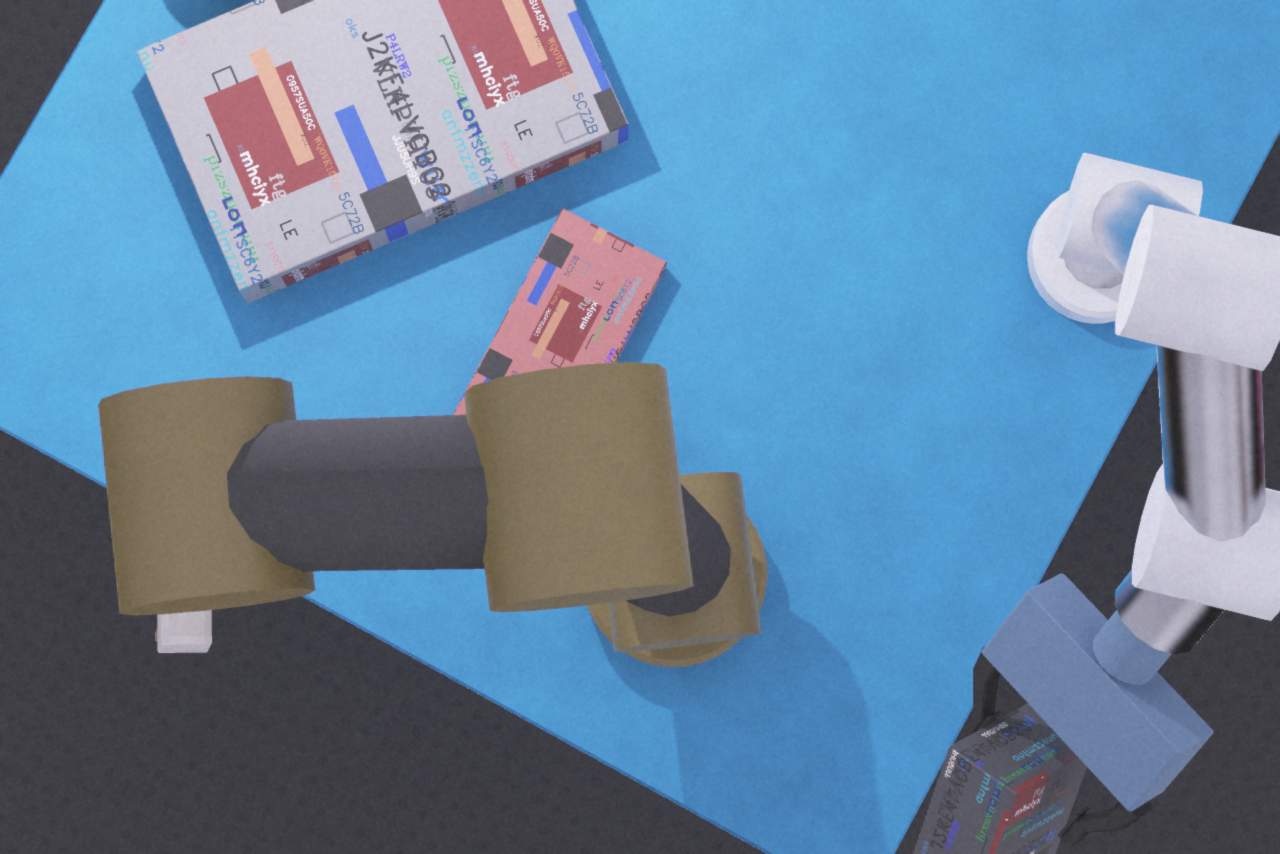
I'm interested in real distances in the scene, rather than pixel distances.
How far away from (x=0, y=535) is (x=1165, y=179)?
1307 millimetres

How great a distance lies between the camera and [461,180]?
2230 mm

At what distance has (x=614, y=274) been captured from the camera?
7.406ft

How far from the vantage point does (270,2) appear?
7.364 ft

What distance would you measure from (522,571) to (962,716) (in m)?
0.810

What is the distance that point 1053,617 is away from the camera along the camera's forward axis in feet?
6.230

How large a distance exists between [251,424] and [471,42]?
718mm

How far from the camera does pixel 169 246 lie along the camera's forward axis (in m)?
2.281

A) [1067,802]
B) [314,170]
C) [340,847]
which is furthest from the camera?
[340,847]

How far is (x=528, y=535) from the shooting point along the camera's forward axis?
150.4 centimetres

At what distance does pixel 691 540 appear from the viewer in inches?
69.90

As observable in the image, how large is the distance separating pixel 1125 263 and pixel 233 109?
703 millimetres

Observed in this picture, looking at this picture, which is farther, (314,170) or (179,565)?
(314,170)

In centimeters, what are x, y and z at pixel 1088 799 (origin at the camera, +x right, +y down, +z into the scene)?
(42.6, 35.4, 293.0)

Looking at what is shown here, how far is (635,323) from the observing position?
7.421ft

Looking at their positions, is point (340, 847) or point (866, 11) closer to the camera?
point (866, 11)

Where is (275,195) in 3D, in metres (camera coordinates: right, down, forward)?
(-0.263, -0.167, 2.227)
